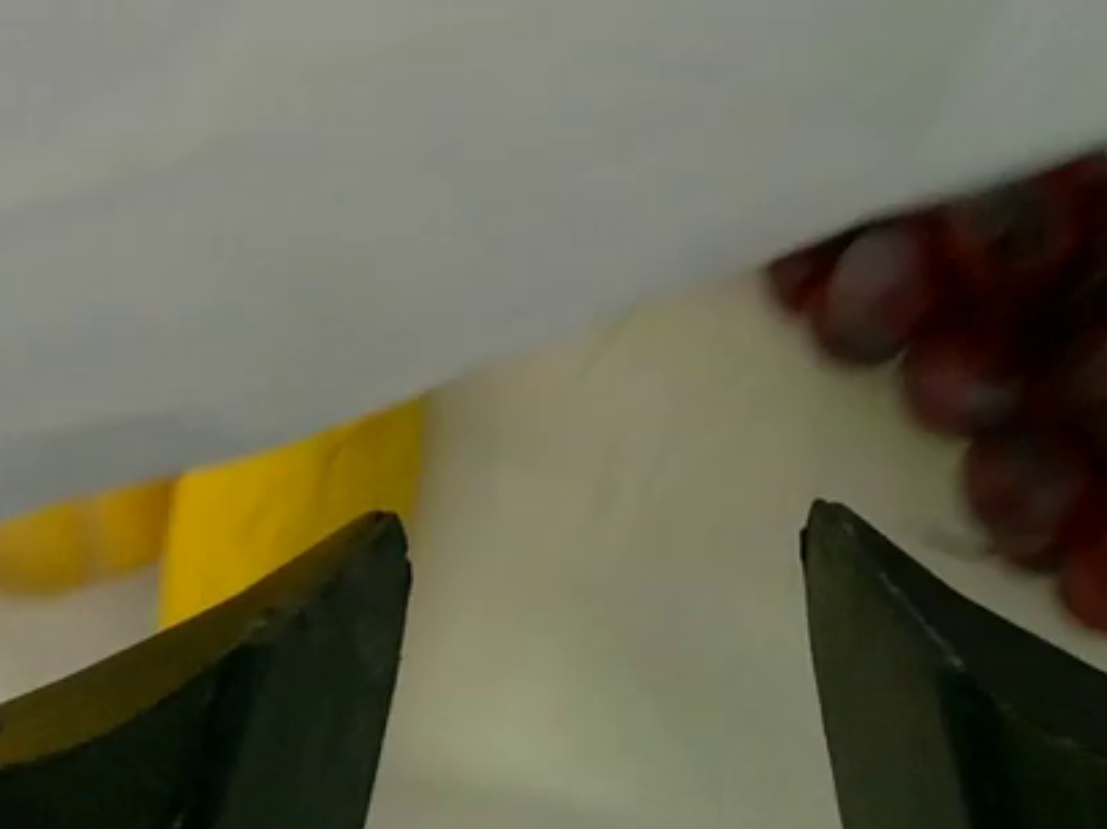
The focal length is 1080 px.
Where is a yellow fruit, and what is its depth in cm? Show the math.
Pixel: (251, 512)
Opposite edges: (168, 554), (423, 439)
Size in pixels = sqrt((423 - 168)^2 + (554 - 439)^2) = 280 px
Actual size ≈ 5.6 cm
Distance = focal length * actual size / size in pixels = 1080 * 5.6 / 280 = 21.6 cm
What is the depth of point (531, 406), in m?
0.247
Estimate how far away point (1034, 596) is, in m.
0.221
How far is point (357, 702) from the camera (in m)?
0.125
